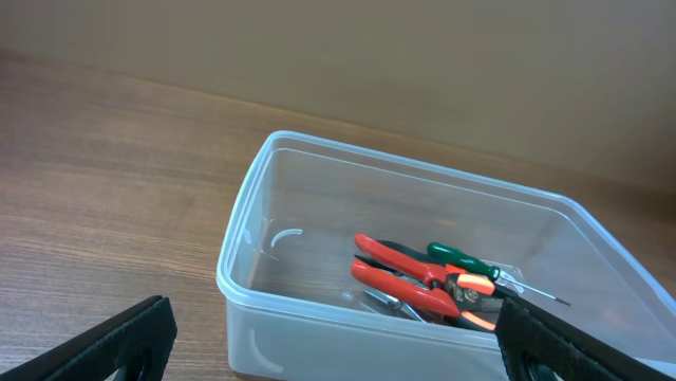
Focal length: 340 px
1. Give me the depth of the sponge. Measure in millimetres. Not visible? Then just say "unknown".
unknown
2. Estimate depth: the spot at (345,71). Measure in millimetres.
561 mm, roughly.
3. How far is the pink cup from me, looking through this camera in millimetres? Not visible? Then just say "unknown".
unknown
